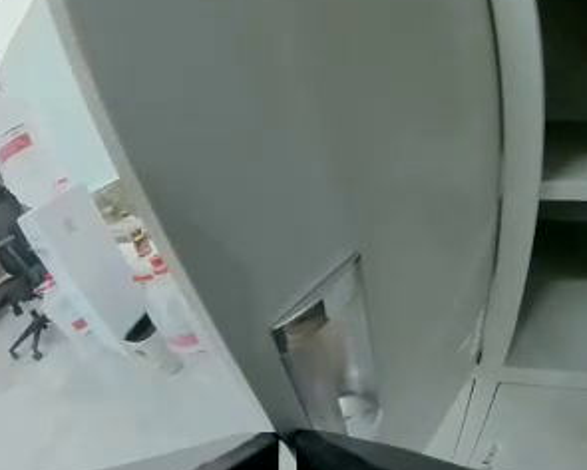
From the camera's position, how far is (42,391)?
1.276 meters

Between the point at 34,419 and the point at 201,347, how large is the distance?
3.902 ft

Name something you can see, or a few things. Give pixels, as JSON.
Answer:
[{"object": "half-open grey door", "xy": [255, 78]}]

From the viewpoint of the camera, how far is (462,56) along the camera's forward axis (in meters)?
0.158

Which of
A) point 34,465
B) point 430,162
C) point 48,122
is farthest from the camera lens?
point 48,122

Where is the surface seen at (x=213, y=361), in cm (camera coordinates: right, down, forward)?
(-30.9, 48.1, 106.6)

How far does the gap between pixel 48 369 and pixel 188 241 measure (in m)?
2.166

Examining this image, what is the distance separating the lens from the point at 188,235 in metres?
0.080

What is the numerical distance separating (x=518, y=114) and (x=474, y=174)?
0.077 meters

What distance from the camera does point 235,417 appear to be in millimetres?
908

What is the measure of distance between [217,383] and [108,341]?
2.326 feet

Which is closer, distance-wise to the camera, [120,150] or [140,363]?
[120,150]

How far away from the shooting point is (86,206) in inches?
47.14

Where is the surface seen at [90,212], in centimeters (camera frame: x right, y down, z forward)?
(-90.6, -12.6, 121.2)

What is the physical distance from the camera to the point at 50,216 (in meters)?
1.061

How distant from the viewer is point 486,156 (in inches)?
7.63

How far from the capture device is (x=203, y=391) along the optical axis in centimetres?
103.5

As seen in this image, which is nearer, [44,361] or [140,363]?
[140,363]
